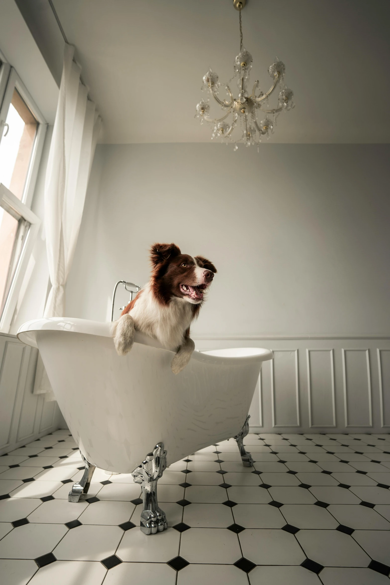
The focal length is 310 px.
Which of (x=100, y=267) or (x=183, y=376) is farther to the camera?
(x=100, y=267)

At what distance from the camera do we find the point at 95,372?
1.33 meters

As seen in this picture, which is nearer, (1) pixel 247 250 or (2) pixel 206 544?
(2) pixel 206 544

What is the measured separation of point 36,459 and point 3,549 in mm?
1113

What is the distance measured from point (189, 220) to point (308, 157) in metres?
1.63

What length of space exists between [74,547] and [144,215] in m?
3.02

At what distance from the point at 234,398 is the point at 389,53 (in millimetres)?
3155

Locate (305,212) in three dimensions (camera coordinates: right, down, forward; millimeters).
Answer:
(1266, -917, 3596)

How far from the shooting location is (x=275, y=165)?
12.2 ft

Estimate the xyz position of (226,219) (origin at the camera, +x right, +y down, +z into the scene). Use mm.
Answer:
(358, -823, 3568)

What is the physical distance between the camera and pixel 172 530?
4.45ft

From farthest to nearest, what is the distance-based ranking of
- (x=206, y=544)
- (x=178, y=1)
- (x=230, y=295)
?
1. (x=230, y=295)
2. (x=178, y=1)
3. (x=206, y=544)

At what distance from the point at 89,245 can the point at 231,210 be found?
1659 millimetres

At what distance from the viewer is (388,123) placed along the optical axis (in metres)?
3.47

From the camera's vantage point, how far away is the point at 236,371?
1968 millimetres

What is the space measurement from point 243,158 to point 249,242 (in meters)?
1.06

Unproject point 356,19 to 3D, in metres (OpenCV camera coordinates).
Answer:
(1.25, -2.11, 2.43)

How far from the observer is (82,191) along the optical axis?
3.16 m

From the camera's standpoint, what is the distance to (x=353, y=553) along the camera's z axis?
1.21 m

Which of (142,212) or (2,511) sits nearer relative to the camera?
(2,511)

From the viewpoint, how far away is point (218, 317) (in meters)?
3.35

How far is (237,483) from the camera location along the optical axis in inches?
73.7

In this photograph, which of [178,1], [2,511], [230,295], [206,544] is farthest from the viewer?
[230,295]
